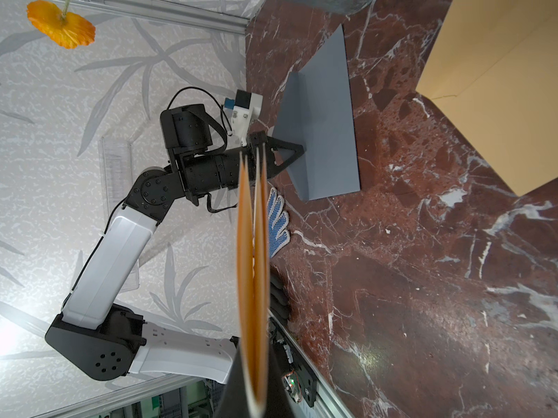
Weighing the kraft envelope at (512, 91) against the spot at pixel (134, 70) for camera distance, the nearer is the kraft envelope at (512, 91).
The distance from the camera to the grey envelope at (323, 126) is 39 centimeters.
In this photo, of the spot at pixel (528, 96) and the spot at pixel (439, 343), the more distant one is the spot at pixel (439, 343).
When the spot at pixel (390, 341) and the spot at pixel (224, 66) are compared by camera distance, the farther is the spot at pixel (224, 66).
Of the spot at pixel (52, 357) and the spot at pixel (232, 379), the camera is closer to the spot at pixel (232, 379).
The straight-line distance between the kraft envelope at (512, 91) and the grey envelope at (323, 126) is 22 centimeters.
